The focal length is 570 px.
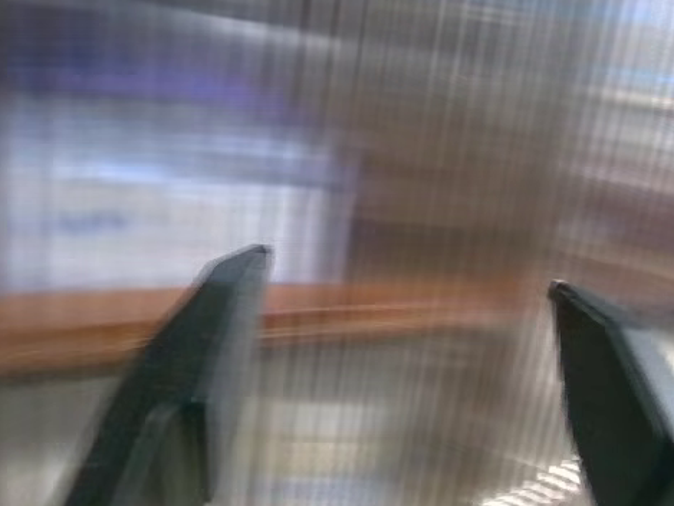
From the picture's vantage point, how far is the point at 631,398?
3.10 inches

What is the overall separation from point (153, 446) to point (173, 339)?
0.052 ft

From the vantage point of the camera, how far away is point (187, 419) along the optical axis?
7.5 cm

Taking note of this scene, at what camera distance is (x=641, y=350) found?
0.084 m

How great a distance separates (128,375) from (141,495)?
16 millimetres

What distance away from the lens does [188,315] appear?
3.46 inches

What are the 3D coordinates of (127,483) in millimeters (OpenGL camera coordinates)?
(-25, -28, -70)

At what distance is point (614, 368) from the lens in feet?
0.277

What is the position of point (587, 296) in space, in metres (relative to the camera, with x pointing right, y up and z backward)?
(0.047, -0.008, -0.104)

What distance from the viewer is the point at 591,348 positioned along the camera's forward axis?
3.65 inches

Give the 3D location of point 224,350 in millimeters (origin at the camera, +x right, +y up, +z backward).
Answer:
(-16, -14, -83)

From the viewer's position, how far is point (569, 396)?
0.334 feet

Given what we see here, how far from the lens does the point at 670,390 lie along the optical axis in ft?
0.257

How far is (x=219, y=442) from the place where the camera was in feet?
0.263
